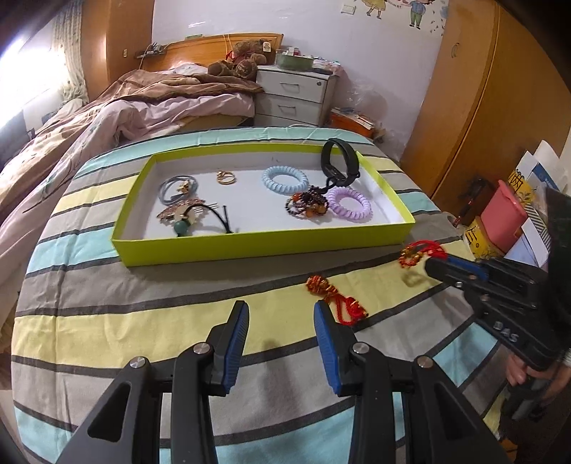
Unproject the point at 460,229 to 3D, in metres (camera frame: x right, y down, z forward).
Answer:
(0.791, -0.092, 0.741)

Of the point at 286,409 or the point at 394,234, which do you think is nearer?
the point at 286,409

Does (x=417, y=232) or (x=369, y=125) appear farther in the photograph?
(x=369, y=125)

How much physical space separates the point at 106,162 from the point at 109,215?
17.0cm

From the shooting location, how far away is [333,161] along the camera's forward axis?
287 mm

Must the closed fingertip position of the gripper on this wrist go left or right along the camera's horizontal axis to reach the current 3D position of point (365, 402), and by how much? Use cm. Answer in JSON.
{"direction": "right", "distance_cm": 2.5}

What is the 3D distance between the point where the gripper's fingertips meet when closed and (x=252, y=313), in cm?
3.3

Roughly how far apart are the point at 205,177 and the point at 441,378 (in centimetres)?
28.0

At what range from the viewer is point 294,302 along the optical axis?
163mm

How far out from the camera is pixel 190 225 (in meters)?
0.193

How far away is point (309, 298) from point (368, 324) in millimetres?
52

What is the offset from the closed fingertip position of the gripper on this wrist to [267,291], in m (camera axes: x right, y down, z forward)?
(-0.012, -0.003, 0.035)

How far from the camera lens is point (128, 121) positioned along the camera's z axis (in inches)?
19.25

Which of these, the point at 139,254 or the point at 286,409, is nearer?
the point at 286,409

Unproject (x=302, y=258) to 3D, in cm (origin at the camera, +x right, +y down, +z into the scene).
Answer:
(1.6, 0.8, 18.9)

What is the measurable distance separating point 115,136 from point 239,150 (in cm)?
56.8

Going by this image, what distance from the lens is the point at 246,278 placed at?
0.558 feet

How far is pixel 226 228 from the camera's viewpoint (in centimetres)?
18.6

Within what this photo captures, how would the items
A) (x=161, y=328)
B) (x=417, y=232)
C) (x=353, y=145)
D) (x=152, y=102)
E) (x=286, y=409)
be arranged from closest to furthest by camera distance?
(x=286, y=409)
(x=161, y=328)
(x=417, y=232)
(x=353, y=145)
(x=152, y=102)

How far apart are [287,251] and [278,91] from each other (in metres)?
1.165

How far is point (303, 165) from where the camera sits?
283 millimetres

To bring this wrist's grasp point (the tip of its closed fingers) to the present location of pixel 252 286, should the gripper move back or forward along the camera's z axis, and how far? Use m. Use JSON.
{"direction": "forward", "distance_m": 0.036}

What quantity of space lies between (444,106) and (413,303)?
1.135 m

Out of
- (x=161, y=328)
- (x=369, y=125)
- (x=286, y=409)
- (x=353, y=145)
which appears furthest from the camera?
(x=369, y=125)

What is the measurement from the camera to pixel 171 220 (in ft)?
0.643

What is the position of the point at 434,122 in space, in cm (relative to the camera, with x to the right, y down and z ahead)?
(80.6, -67.9, 81.8)

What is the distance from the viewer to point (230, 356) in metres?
0.077
